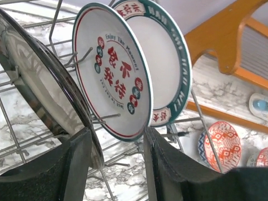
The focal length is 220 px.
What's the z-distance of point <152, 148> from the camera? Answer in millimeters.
About 104 millimeters.

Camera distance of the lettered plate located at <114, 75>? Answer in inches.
About 12.7 inches.

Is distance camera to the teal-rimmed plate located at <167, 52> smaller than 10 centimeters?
No.

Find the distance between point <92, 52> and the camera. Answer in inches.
About 13.8 inches.

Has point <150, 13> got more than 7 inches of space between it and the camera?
Yes.

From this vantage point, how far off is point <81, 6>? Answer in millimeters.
About 459 millimeters.

